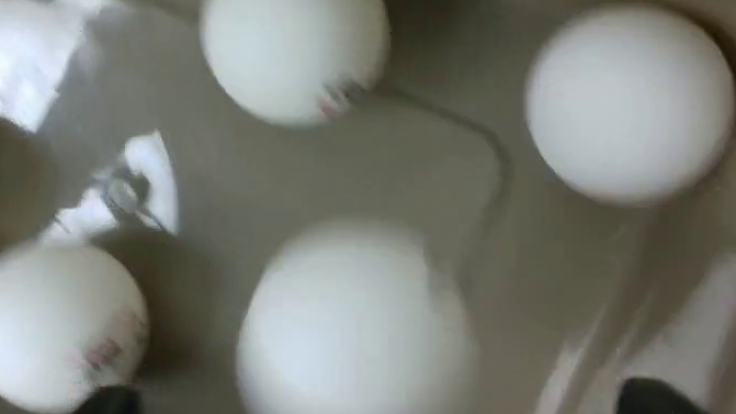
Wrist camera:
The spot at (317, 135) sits 25 centimeters from the camera.
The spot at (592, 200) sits 24 centimeters from the camera.
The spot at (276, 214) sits 25 centimeters from the camera.
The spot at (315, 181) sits 25 centimeters from the camera.
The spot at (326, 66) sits 20 centimeters from the camera.
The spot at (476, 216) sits 24 centimeters from the camera.
